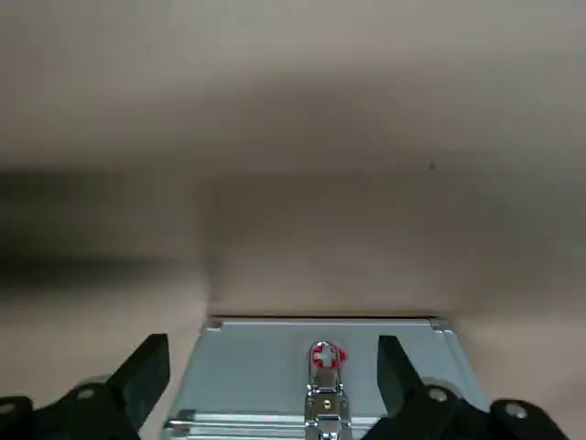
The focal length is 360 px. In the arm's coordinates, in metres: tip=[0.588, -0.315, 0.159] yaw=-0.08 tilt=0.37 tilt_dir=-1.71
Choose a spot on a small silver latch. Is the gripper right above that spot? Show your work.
Small silver latch: at (326, 401)
Where the gripper would land: (291, 193)
Error right in the picture ≈ 0.028 m
Error up in the picture ≈ -0.125 m
Picture right, in the arm's axes = (cos(yaw), sin(yaw)) = (cos(-0.08), sin(-0.08)) = (0.997, -0.080)
Picture up, in the arm's axes = (-sin(yaw), cos(yaw)) = (0.080, 0.997)
Move = error right × picture right + error up × picture up = 0.028 × (0.997, -0.080) + (-0.125) × (0.080, 0.997) = (0.018, -0.127) m
New position = tip + move = (0.588, -0.315) + (0.018, -0.127) = (0.606, -0.442) m
Distance to move = √(0.018² + (-0.127)²) = 0.128 m
Lined up (within 0.02 m)? 0.128 ≥ 0.02, so no
